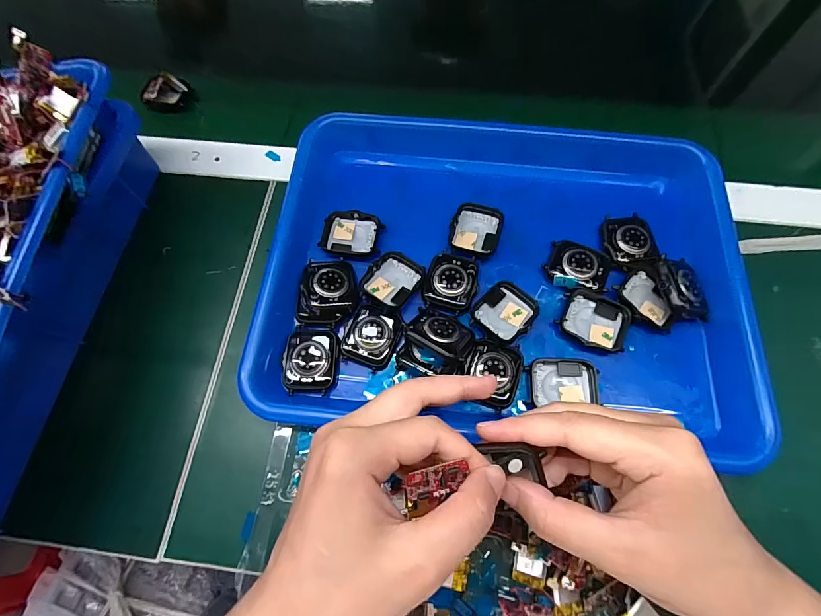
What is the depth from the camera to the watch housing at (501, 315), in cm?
27.2
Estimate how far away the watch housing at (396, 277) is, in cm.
28.3
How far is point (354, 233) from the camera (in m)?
0.29
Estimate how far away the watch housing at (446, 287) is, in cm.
28.1
